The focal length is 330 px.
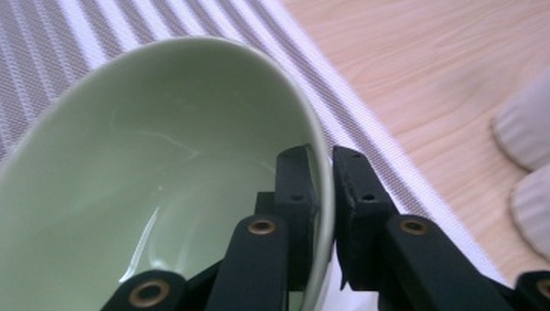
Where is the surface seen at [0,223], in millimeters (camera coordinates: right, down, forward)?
(-85, 21, 106)

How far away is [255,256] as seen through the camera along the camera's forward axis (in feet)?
0.203

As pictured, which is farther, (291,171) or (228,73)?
(228,73)

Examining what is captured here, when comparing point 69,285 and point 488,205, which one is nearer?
point 69,285

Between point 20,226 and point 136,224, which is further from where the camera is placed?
point 136,224

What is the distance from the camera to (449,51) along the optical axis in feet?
0.919

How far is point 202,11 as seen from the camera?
25.1cm

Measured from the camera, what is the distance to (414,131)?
0.227 m

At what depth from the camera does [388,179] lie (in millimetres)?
203

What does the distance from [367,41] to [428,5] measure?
0.100 metres

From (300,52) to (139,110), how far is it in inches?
5.35

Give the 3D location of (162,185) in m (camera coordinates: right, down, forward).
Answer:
(-0.057, 0.015, 0.170)

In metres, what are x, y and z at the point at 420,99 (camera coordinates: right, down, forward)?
(0.109, -0.042, 0.243)

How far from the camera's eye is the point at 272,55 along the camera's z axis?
0.239 meters

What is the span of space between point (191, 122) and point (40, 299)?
9.1 centimetres

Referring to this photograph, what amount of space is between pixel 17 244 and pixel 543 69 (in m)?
0.391

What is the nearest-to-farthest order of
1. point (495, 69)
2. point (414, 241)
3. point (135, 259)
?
point (414, 241) < point (135, 259) < point (495, 69)

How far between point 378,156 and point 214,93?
114 millimetres

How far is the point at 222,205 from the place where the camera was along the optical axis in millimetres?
169

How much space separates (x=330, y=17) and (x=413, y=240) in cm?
24.9

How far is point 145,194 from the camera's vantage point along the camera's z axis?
167mm

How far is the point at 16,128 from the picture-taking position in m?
0.180

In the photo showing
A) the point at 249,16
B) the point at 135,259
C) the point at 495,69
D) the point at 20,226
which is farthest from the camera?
the point at 495,69
